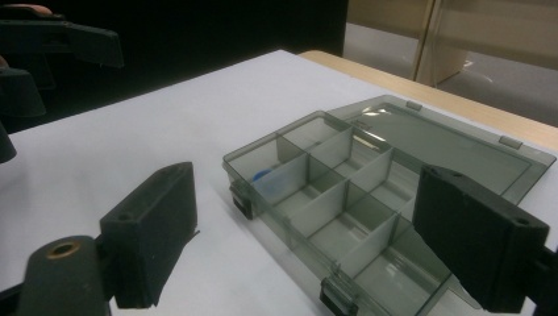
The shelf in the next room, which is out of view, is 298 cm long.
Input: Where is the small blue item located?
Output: Inside a compartment of the container
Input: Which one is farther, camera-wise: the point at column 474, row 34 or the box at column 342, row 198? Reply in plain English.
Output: The more distant is the point at column 474, row 34.
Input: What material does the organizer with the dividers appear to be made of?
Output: It appears to be made of translucent plastic.
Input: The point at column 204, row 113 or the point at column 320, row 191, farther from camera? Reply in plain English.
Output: It's the point at column 204, row 113.
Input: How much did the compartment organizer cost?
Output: The photo can't tell us what the organizer cost.
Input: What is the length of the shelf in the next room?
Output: The shelf in the next room is 298 cm long.
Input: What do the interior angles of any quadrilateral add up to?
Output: They add up to 360 degrees.
